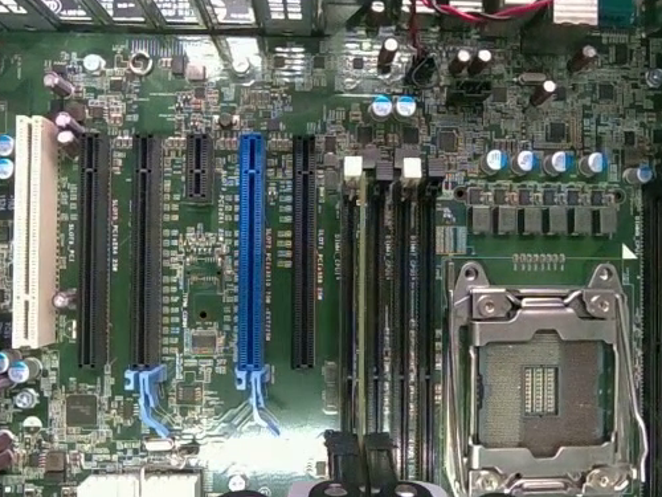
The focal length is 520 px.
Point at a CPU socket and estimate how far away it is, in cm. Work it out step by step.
Position in the image: (542, 412)
Edge pixels: (543, 495), (547, 287)
Size in the image = sqrt((547 - 543)^2 + (495 - 287)^2) = 208 px
Physical size: about 8.4 cm
Distance from the camera = focal length * physical size / size in the image = 520 * 8.4 / 208 = 21.0 cm
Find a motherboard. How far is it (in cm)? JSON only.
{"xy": [269, 244], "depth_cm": 21.0}
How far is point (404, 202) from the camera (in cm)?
20.7
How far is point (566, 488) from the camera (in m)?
0.21
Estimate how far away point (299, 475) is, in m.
0.21
